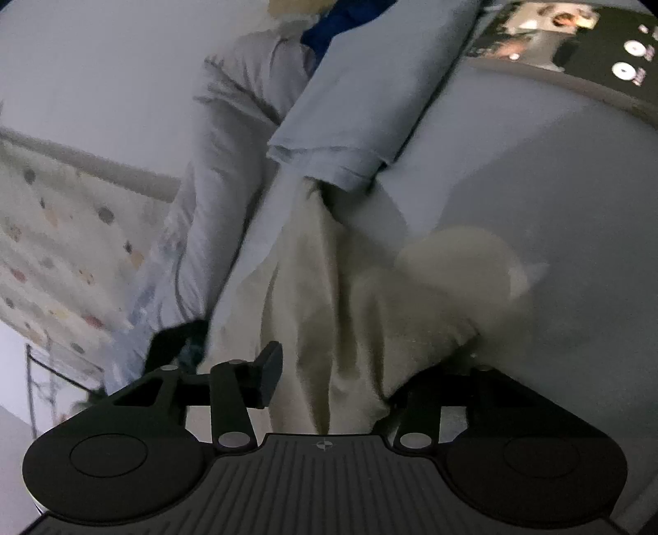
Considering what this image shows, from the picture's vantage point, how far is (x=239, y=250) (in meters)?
0.75

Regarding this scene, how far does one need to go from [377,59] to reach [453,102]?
0.14 m

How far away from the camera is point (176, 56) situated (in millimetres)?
1017

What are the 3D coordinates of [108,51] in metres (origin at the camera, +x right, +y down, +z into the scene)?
(-1.039, -1.059, 0.890)

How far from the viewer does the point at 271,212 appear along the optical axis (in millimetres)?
582

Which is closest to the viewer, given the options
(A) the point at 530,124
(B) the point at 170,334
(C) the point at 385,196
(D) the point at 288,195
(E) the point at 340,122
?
(A) the point at 530,124

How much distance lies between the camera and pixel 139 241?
3.948 ft

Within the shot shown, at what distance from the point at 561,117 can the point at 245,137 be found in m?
0.78

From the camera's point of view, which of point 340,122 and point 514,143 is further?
point 340,122

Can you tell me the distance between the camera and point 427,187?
6.41 inches

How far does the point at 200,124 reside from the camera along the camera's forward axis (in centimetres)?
71.2

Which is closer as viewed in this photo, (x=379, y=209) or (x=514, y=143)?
(x=514, y=143)

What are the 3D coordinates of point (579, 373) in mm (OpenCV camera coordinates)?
(85, 34, 72)

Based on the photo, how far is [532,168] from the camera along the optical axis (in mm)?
102

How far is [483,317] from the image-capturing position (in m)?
0.11

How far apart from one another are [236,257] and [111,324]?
1007 mm

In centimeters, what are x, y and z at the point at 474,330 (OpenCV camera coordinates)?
(5.7, 2.2, 10.5)

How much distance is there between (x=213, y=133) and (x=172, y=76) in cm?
73.4

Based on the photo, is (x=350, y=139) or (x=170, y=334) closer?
(x=350, y=139)

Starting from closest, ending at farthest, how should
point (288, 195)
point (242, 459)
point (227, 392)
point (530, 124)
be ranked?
point (242, 459)
point (227, 392)
point (530, 124)
point (288, 195)

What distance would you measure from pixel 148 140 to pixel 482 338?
4.743 ft

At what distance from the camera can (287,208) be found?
0.48m

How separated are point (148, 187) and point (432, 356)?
4.625 feet
